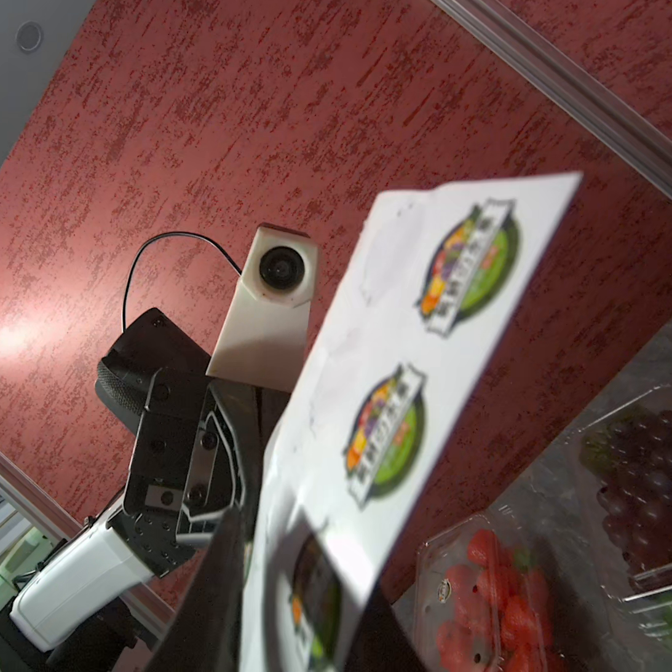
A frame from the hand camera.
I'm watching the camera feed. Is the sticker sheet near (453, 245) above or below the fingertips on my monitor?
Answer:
The sticker sheet near (453, 245) appears above the fingertips in the camera image.
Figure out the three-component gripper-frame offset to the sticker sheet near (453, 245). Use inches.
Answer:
You'd move 1.1 in to the right, 2.6 in up and 0.0 in forward.
